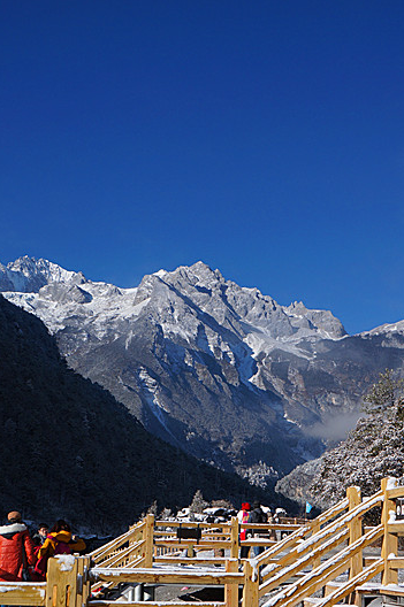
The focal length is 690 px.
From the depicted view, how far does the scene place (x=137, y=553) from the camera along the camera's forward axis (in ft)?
49.8

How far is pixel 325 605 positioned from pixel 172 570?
2.15 meters

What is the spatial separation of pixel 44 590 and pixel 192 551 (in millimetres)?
15339

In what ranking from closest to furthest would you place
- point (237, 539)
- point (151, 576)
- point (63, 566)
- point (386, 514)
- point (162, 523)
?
1. point (63, 566)
2. point (151, 576)
3. point (386, 514)
4. point (237, 539)
5. point (162, 523)

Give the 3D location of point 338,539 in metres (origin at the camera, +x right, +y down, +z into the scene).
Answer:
(1.83, 3.17, 9.07)

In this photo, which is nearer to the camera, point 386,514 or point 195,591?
point 386,514

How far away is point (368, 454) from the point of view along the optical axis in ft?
122

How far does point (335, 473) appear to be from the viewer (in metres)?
39.2

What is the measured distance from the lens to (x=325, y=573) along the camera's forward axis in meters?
8.44

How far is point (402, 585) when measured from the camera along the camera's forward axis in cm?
858

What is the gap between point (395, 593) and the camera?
825 centimetres

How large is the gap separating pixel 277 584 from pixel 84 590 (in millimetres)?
2779

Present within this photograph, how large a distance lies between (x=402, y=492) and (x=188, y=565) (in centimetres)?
961

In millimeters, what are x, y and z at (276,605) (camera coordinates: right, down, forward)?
(859, 3473, 7772)

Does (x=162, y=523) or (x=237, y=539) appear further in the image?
(x=162, y=523)

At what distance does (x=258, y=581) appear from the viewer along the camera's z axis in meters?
7.45

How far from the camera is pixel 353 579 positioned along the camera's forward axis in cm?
868

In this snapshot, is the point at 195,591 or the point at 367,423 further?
the point at 367,423

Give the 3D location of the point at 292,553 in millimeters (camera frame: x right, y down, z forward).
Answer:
(1248, 3442, 9322)

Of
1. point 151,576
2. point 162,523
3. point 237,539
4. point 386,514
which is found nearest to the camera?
point 151,576

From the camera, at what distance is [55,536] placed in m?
11.0

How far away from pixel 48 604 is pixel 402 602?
6053 mm

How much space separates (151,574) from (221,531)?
14.7 metres
